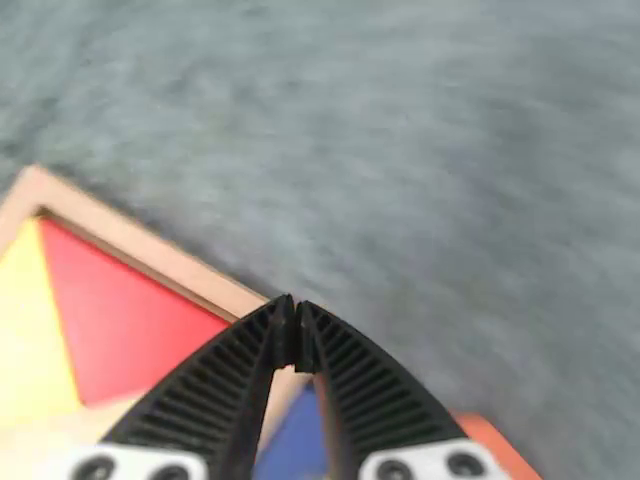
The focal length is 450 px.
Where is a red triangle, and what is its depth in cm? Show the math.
Position in the image: (130, 329)
Edges: (75, 375), (135, 271)
Size in pixels = sqrt((135 - 75)^2 + (375 - 271)^2) = 120 px
Real size ≈ 4.2 cm
Depth = focal length * real size / size in pixels = 450 * 4.2 / 120 = 15.8 cm
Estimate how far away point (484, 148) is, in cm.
18.3
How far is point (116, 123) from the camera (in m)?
0.165
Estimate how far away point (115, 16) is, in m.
0.164
